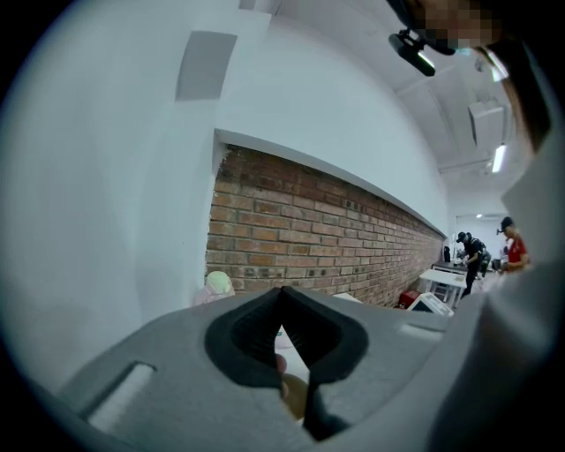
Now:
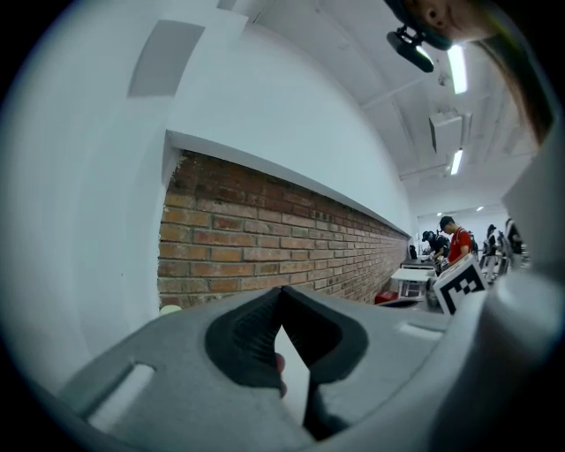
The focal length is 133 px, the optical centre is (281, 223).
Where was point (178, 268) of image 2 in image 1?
[224, 243]
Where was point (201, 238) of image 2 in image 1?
[244, 219]
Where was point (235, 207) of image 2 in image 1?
[273, 193]
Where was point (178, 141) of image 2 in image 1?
[224, 137]
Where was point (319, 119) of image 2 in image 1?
[351, 110]
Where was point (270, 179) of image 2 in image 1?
[305, 169]
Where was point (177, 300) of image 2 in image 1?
[220, 269]
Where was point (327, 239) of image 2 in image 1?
[357, 229]
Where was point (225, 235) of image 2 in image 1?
[265, 217]
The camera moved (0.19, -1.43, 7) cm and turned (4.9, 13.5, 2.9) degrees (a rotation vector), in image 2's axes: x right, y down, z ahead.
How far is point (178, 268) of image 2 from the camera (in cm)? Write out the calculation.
Same point in image 1: (224, 243)
Lens distortion: too large to triangulate
Depth by eye ≈ 36.6 cm
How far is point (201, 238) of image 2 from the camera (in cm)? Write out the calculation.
Same point in image 1: (244, 219)
Lens distortion: too large to triangulate
Depth by eye ≈ 42.2 cm
